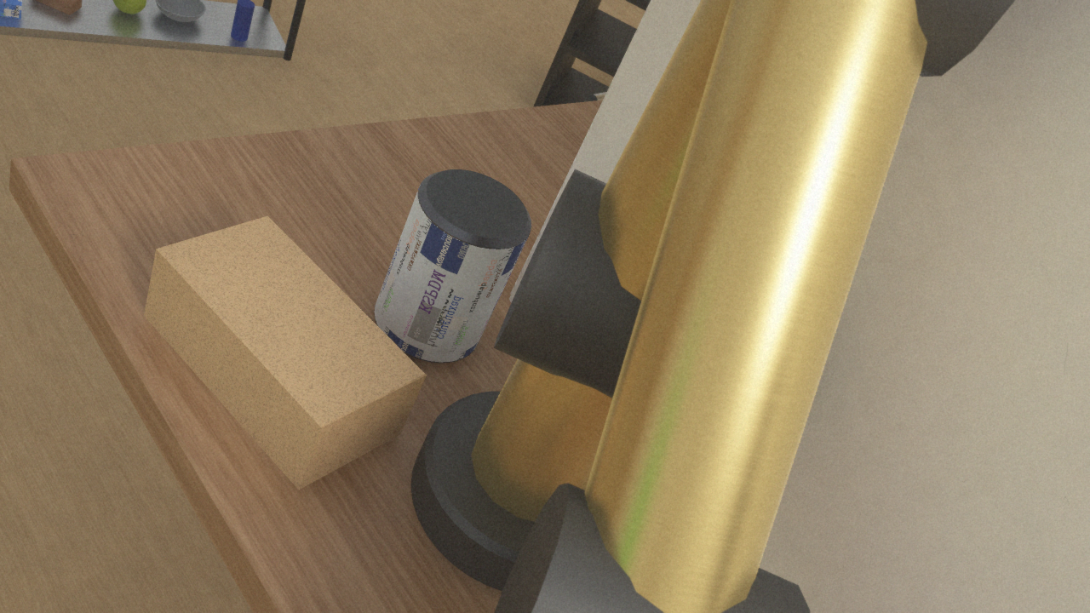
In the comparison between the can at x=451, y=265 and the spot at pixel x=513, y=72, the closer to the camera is the can at x=451, y=265.
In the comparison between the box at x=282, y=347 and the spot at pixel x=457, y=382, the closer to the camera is the box at x=282, y=347.
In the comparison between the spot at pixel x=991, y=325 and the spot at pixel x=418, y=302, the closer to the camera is the spot at pixel x=991, y=325.
